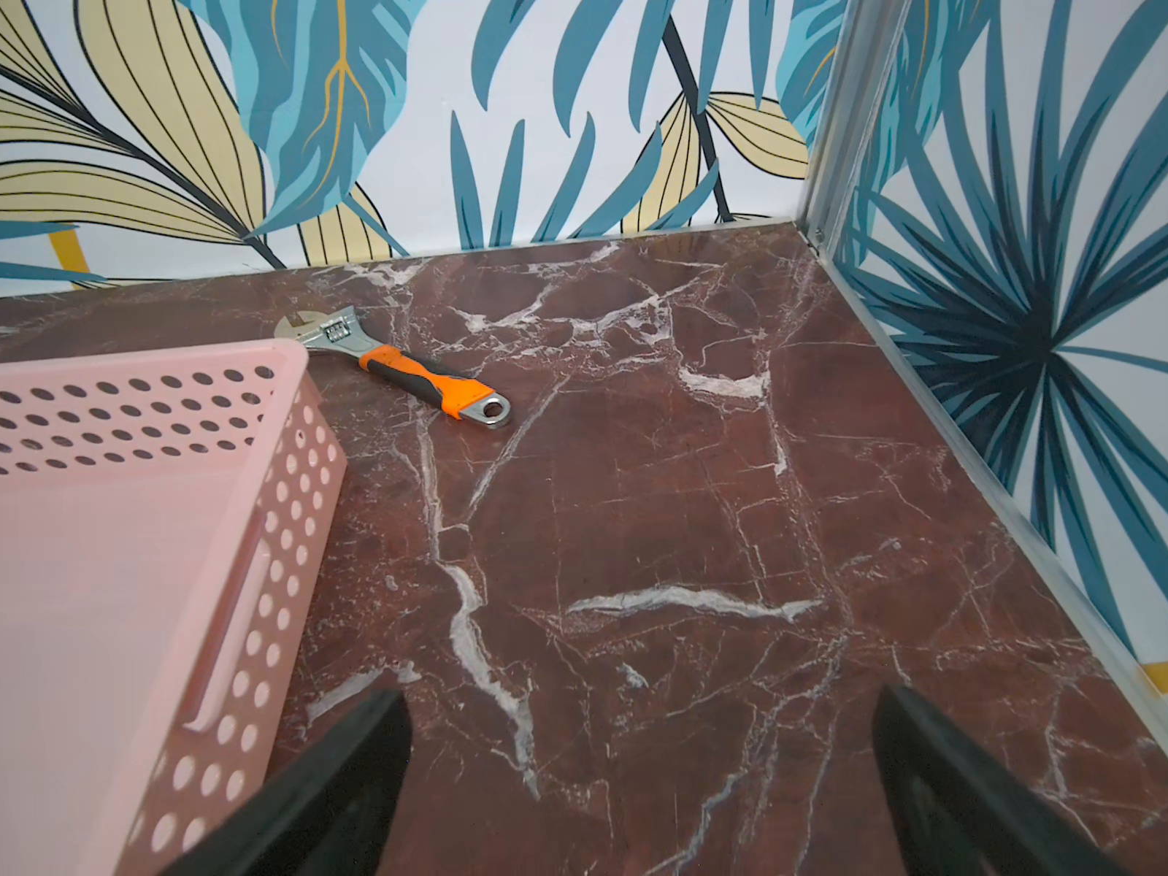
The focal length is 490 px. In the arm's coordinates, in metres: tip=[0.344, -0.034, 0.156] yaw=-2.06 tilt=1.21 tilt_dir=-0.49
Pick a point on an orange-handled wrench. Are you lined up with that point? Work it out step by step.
Orange-handled wrench: at (463, 396)
Spot straight below the gripper: (636, 821)
Gap right in the picture ≈ -0.115 m
Gap up in the picture ≈ 0.206 m
Picture right, in the arm's axes = (cos(yaw), sin(yaw)) = (cos(-2.06), sin(-2.06)) = (-0.470, -0.883)
Picture up, in the arm's axes = (-sin(yaw), cos(yaw)) = (0.883, -0.470)
Move = gap right × picture right + gap up × picture up = -0.115 × (-0.470, -0.883) + 0.206 × (0.883, -0.470) = (0.236, 0.005) m
New position = tip + move = (0.344, -0.034) + (0.236, 0.005) = (0.580, -0.029) m
Length of the move = √(0.236² + 0.005²) = 0.236 m
Lined up (within 0.02 m)? 0.236 ≥ 0.02, so no
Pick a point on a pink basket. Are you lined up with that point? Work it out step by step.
Pink basket: at (147, 476)
Spot straight below the gripper: (636, 821)
Gap right in the picture ≈ -0.291 m
Gap up in the picture ≈ 0.149 m
Picture right, in the arm's axes = (cos(yaw), sin(yaw)) = (cos(-2.06), sin(-2.06)) = (-0.470, -0.883)
Picture up, in the arm's axes = (-sin(yaw), cos(yaw)) = (0.883, -0.470)
Move = gap right × picture right + gap up × picture up = -0.291 × (-0.470, -0.883) + 0.149 × (0.883, -0.470) = (0.268, 0.187) m
New position = tip + move = (0.344, -0.034) + (0.268, 0.187) = (0.612, 0.153) m
Length of the move = √(0.268² + 0.187²) = 0.327 m
Lined up (within 0.02 m)? 0.327 ≥ 0.02, so no
